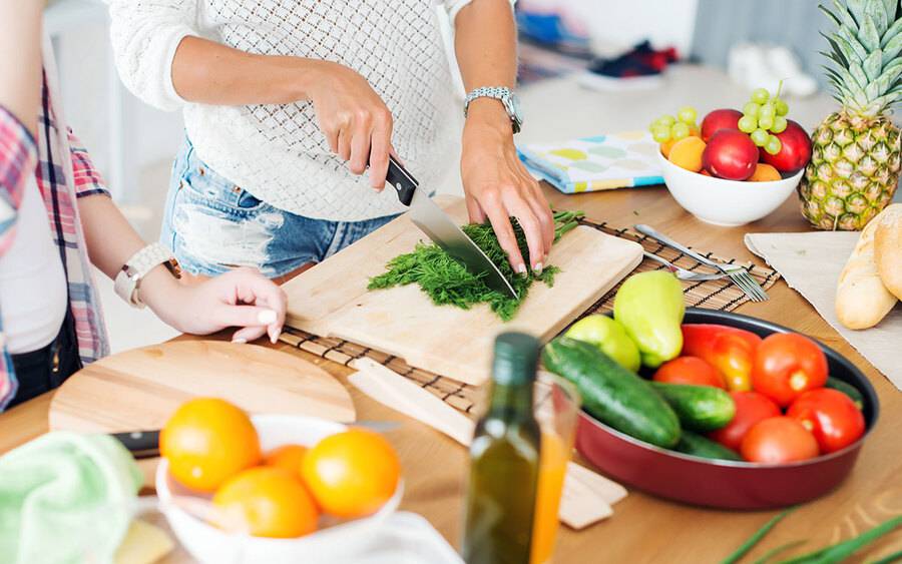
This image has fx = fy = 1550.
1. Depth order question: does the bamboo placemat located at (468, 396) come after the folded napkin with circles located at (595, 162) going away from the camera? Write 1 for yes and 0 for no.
0
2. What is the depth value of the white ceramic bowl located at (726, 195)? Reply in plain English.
The distance from the camera to the white ceramic bowl located at (726, 195) is 174 centimeters.
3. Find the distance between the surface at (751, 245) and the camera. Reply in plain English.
The surface at (751, 245) sits 172 centimeters from the camera.
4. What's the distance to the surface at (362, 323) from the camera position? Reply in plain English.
The picture puts the surface at (362, 323) at a depth of 150 centimeters.
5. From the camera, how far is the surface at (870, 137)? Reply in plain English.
The depth of the surface at (870, 137) is 171 centimeters.
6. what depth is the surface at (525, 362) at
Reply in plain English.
The camera sees the surface at (525, 362) at a depth of 107 centimeters.
